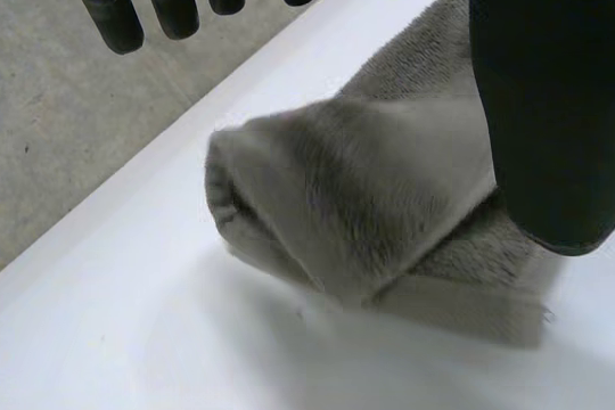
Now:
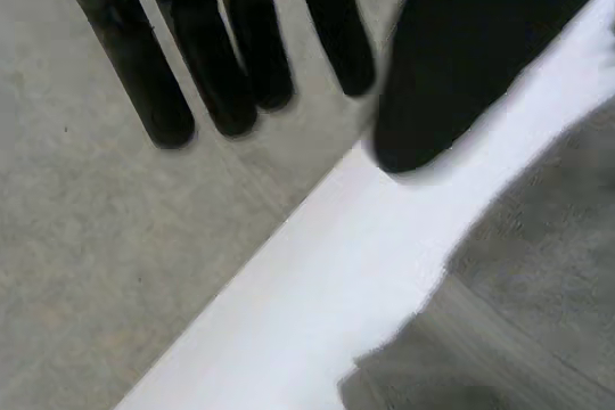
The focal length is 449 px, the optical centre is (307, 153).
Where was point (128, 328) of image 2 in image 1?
[11, 198]
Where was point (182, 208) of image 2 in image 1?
[79, 82]
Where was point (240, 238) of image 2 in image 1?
[141, 121]
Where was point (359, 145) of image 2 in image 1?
[274, 42]
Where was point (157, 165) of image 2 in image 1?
[52, 31]
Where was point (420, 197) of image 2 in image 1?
[316, 81]
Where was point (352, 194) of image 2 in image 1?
[257, 82]
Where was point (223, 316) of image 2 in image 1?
[114, 190]
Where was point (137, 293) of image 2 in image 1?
[23, 163]
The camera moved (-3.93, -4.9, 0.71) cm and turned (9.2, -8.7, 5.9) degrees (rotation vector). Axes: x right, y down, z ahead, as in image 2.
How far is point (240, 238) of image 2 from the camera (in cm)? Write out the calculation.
Same point in image 1: (141, 121)
Lens distortion: small
With the camera's turn undone = (141, 121) rotated by (-9.2, 8.7, -5.9) degrees = (216, 206)
Shift in y = 206 - 238 = -32 px
Pixels from centre = 206 - 153 = 53 px
Depth = (focal length * move down - pixels from centre * move ahead) / shift = (449 * (-4.9) - 53 * 0.71) / (-32) = (-2200.1 - 37.63) / (-32) = -2237.73 / (-32) = 69.9 cm
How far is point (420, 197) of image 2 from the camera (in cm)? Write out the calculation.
Same point in image 1: (316, 81)
Lens distortion: small
With the camera's turn undone = (316, 81) rotated by (-9.2, 8.7, -5.9) degrees = (381, 149)
Shift in y = 149 - 197 = -48 px
Pixels from centre = 149 - 153 = -4 px
Depth = (focal length * move down - pixels from centre * move ahead) / shift = (449 * (-4.9) - (-4) * 0.71) / (-48) = (-2200.1 - (-2.84)) / (-48) = -2197.26 / (-48) = 45.8 cm
